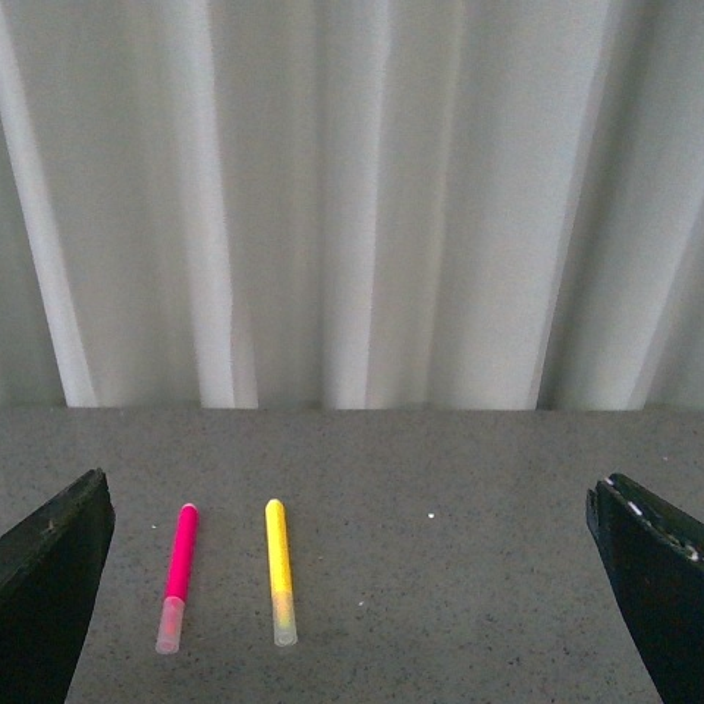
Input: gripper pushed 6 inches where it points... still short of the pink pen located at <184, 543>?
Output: Yes
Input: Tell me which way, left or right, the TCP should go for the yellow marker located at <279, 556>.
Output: left
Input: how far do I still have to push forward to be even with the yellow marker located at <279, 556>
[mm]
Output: 243 millimetres forward.
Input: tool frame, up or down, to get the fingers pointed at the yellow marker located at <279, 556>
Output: You'd move down.
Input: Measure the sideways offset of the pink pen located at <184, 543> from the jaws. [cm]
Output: Just about 9.7 centimetres to the left.
